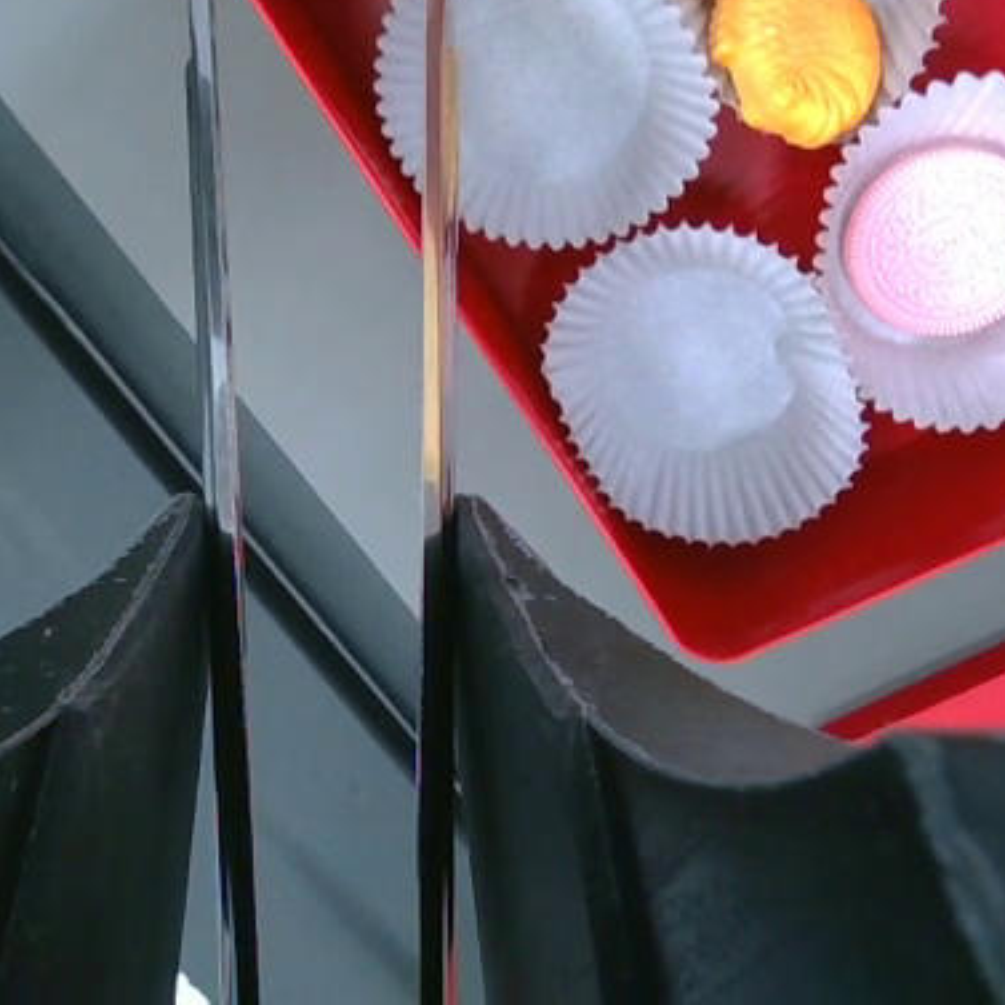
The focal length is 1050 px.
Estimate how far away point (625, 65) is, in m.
0.230
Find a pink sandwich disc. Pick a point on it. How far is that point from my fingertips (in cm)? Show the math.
Where the fingertips would meet: at (333, 516), depth: about 14.9 cm
Pink sandwich disc: at (950, 233), depth: about 23.8 cm
Forward = object depth - fingertip depth = 23.8 - 14.9 = 8.9 cm
Right of the fingertips: about 13.9 cm
Down from the fingertips: about -5.3 cm
Total distance = sqrt(forward^2 + right^2 + down^2) = sqrt(8.9^2 + 13.9^2 + (-5.3)^2) = 17.3 cm
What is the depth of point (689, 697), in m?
0.080
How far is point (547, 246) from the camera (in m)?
0.255
